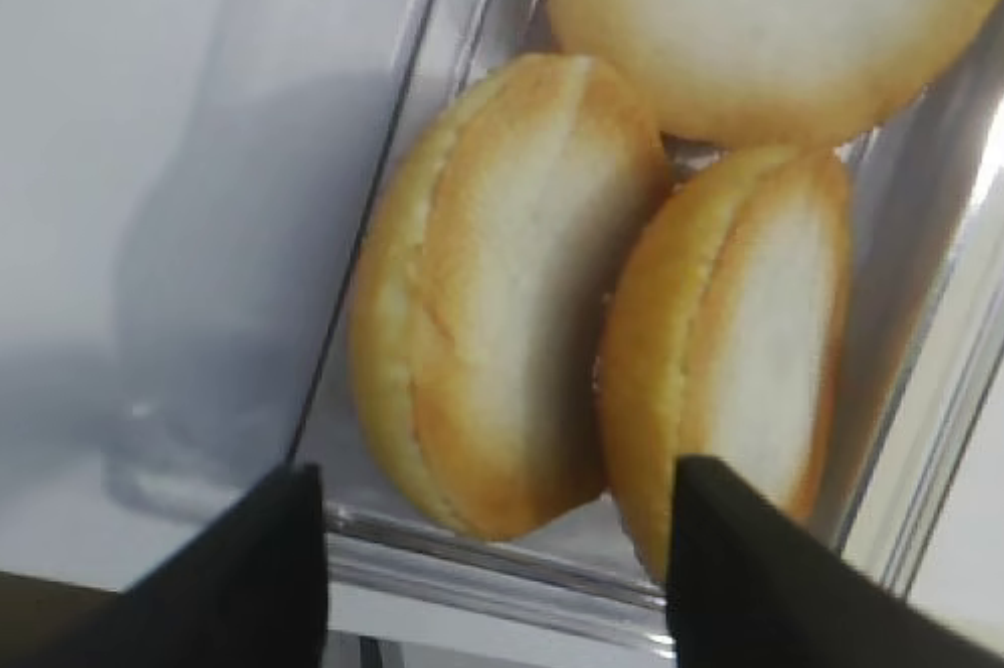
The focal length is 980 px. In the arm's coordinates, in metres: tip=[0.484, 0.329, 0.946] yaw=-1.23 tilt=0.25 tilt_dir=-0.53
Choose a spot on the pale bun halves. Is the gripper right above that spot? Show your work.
Pale bun halves: at (508, 316)
Going straight down, the gripper lands at: (440, 455)
Offset right in the image ≈ 0.015 m
Offset up in the image ≈ 0.021 m
Image right, in the arm's axes = (cos(yaw), sin(yaw)) = (cos(-1.23), sin(-1.23)) = (0.334, -0.942)
Image up, in the arm's axes = (-sin(yaw), cos(yaw)) = (0.942, 0.334)
Move = offset right × image right + offset up × image up = 0.015 × (0.334, -0.942) + 0.021 × (0.942, 0.334) = (0.025, -0.007) m
Target = tip + move = (0.484, 0.329) + (0.025, -0.007) = (0.509, 0.322) m
Length of the move = √(0.025² + (-0.007)²) = 0.026 m
Lined up (within 0.02 m)? 0.026 ≥ 0.02, so no
